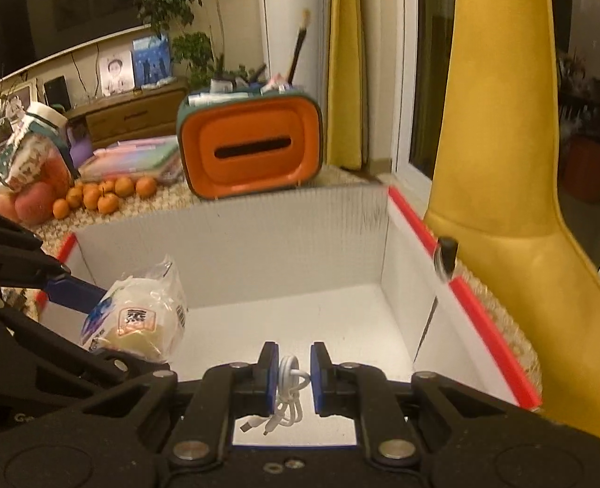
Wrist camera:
Distance of the snack packet at (139, 323) from the lens?
146 millimeters

For this image, determine the depth of the box at (233, 243).
291 millimeters

What is the depth separation between the yellow chair at (514, 182) and the tissue holder at (252, 149), the farther of the two?
101 millimeters

How far is the spot at (309, 269) from me, looking through this camera?
320 millimeters

Estimate the distance from the camera to the spot at (262, 391).
86 millimeters

Which is further off, the spot at (99, 106) or the spot at (499, 370)?
The spot at (99, 106)

how far away is the box at (233, 243) from the yellow chair at (514, 182)
318 millimeters

